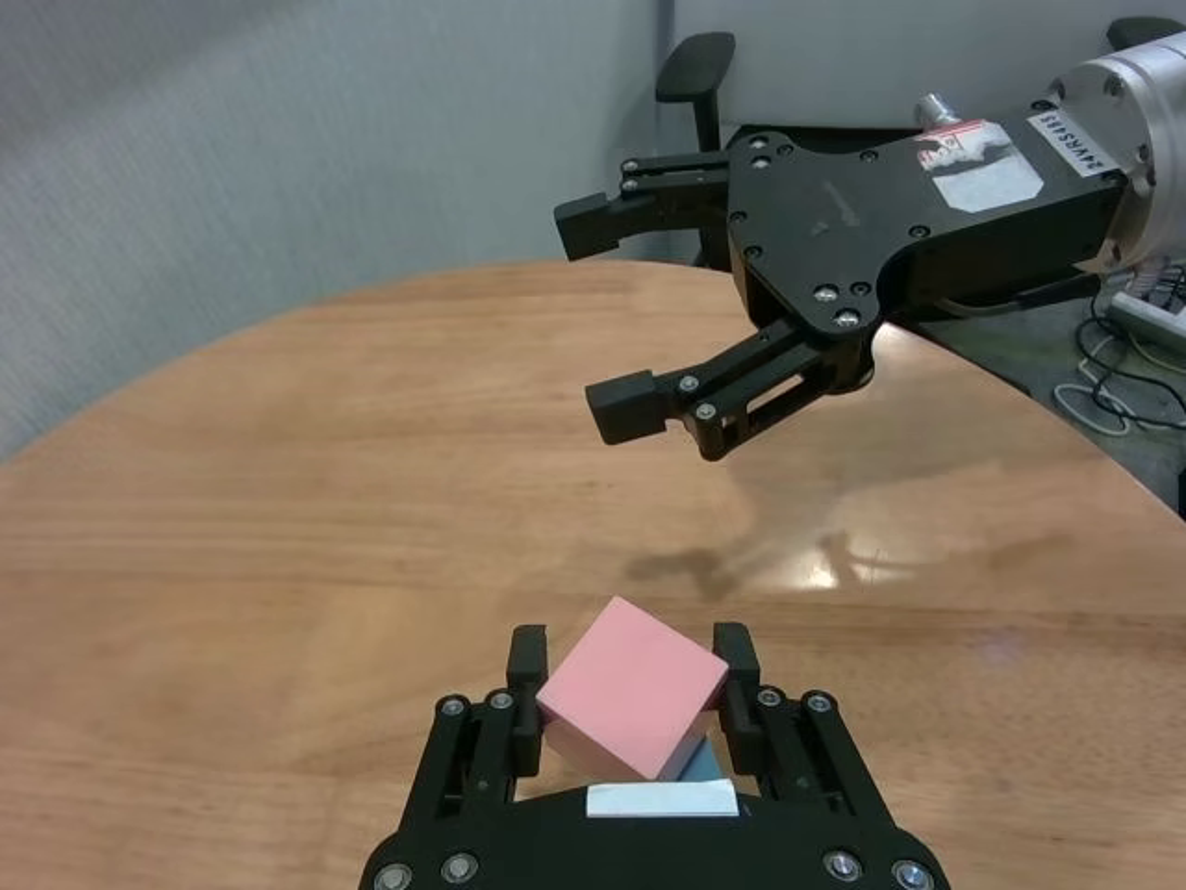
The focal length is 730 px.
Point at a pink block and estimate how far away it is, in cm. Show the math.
Pixel: (623, 703)
Opposite edges: (586, 769), (673, 632)
Span in pixels = √((673 - 586)² + (769 - 632)²) = 162 px
Physical span ≈ 3.6 cm
Depth = focal length · physical span / span in pixels = 730 · 3.6 / 162 = 16.2 cm
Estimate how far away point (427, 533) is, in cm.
31.4
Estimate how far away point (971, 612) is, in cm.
25.7
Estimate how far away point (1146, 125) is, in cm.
17.6
